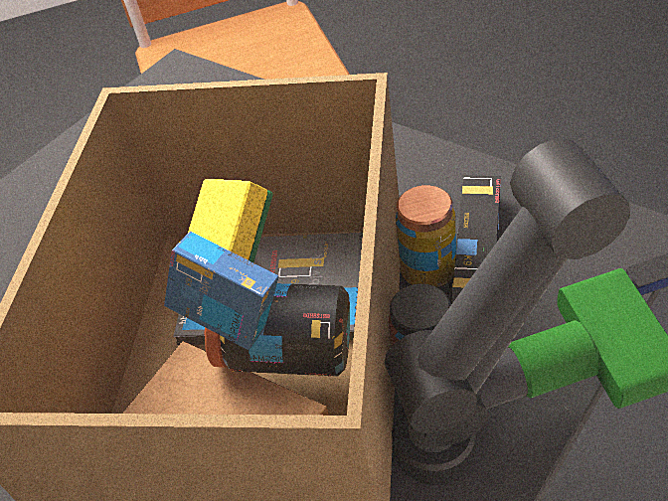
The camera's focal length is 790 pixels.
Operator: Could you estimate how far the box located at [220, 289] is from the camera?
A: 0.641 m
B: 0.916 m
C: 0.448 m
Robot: A: 0.641 m
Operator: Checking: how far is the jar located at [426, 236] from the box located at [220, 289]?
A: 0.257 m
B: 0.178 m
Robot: A: 0.257 m
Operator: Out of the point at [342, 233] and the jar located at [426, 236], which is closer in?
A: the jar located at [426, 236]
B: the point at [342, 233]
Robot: A: the jar located at [426, 236]
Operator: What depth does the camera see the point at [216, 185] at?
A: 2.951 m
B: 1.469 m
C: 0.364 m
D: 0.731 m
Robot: D: 0.731 m
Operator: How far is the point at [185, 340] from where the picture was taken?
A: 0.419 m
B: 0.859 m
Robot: B: 0.859 m
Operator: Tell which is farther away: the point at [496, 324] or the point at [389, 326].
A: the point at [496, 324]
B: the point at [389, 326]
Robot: B: the point at [389, 326]
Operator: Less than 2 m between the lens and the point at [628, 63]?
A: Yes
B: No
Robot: B: No
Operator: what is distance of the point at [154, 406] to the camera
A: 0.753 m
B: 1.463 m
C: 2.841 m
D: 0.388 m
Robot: A: 0.753 m
